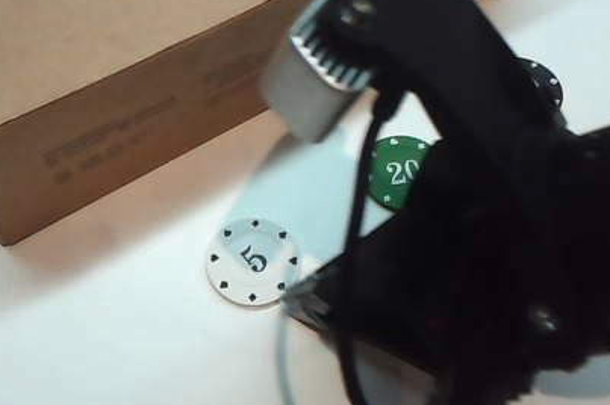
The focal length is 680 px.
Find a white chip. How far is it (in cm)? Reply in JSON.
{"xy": [253, 256], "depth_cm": 28.0}
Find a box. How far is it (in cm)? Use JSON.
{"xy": [55, 82], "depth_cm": 23.7}
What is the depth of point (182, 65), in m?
0.258
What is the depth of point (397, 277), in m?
0.185
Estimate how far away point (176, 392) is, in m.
0.252
